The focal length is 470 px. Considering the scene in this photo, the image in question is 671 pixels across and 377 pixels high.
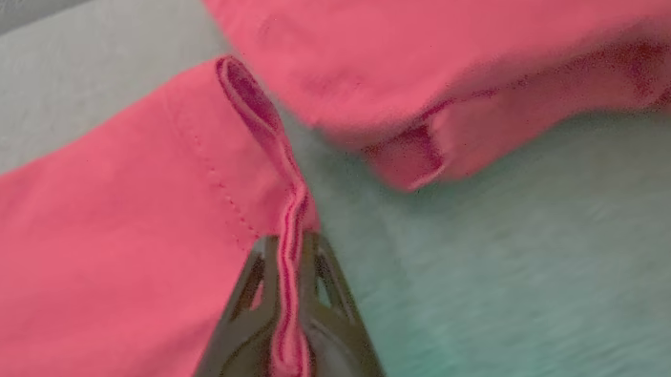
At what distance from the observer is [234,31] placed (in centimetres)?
16.5

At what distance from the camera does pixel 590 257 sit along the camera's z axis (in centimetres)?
12.2

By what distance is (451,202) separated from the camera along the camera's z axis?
135 mm

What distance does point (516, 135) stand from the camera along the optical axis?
130 mm

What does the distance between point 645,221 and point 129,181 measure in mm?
139

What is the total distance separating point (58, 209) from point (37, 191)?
12mm

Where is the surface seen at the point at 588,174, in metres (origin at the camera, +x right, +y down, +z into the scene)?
(0.069, -0.004, 0.137)

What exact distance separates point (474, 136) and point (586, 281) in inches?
1.74

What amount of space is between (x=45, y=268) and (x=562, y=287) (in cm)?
13.5

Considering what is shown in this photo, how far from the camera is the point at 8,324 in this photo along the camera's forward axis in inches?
4.37

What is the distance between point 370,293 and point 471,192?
0.04m

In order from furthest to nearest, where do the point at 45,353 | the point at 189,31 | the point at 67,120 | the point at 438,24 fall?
the point at 189,31 > the point at 67,120 > the point at 438,24 > the point at 45,353

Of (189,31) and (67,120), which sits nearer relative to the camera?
(67,120)

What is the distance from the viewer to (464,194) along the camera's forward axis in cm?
13.6

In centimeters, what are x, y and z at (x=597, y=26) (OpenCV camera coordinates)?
(5.8, -3.6, 11.2)

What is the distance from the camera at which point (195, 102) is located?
0.14m

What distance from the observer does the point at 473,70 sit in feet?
0.37

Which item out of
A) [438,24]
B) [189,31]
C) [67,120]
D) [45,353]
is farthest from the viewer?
[189,31]

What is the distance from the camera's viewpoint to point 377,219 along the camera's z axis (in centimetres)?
13.3

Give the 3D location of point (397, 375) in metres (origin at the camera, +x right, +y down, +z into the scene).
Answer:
(0.014, 0.043, 0.108)

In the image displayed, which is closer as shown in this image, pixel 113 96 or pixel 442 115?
pixel 442 115

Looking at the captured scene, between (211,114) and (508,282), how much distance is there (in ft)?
0.30

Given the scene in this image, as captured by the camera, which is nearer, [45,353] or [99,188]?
[45,353]
